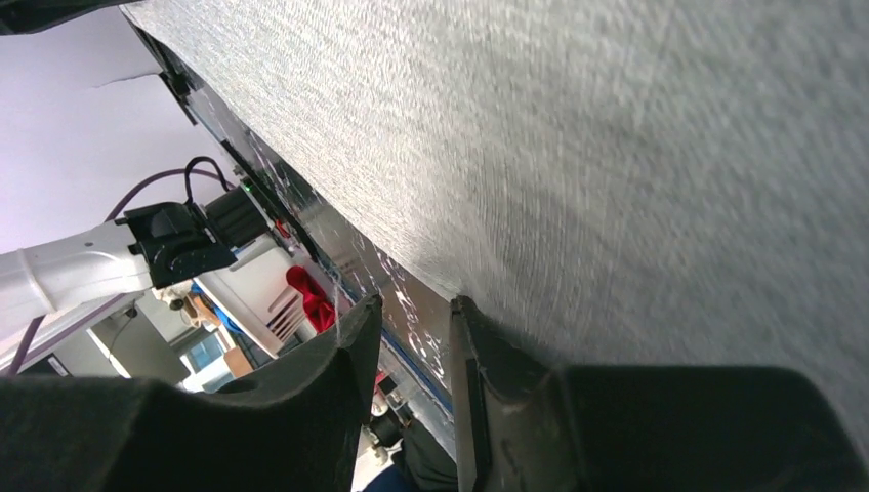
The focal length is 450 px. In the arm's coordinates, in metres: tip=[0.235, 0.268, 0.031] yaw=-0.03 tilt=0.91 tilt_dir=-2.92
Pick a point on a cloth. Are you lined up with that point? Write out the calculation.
Cloth: at (592, 156)
Spot straight below the gripper: (443, 279)
Gap right in the image ≈ 0.029 m
Gap up in the image ≈ 0.090 m
Image right, in the arm's axes = (cos(yaw), sin(yaw)) = (cos(-0.03), sin(-0.03)) = (1.000, -0.030)
Image up, in the arm's axes = (-sin(yaw), cos(yaw)) = (0.030, 1.000)
Move = gap right × image right + gap up × image up = 0.029 × (1.000, -0.030) + 0.090 × (0.030, 1.000) = (0.032, 0.089) m
Target = tip + move = (0.235, 0.268) + (0.032, 0.089) = (0.267, 0.357) m
Distance to move = √(0.032² + 0.089²) = 0.095 m
Lined up (within 0.02 m)? 0.095 ≥ 0.02, so no
